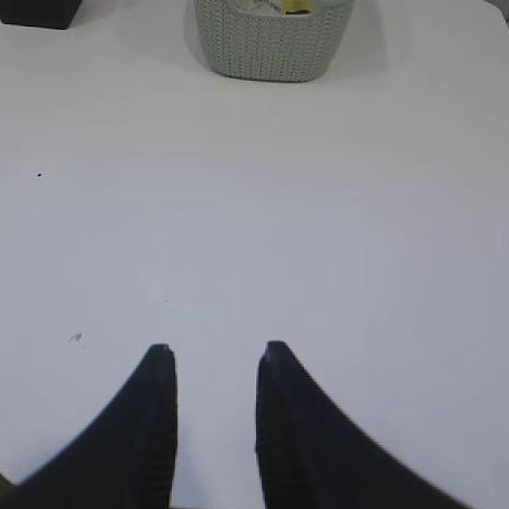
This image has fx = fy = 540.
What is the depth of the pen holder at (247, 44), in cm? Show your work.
True size ≈ 13.1 cm
Edges: (201, 41), (339, 41)
Size in the image = 339 - 201 = 138 px
Distance = focal length × true size / size in the image = 540 × 13.1 / 138 = 51.3 cm
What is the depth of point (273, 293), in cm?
39.5
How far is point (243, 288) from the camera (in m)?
0.396
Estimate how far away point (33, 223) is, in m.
0.425
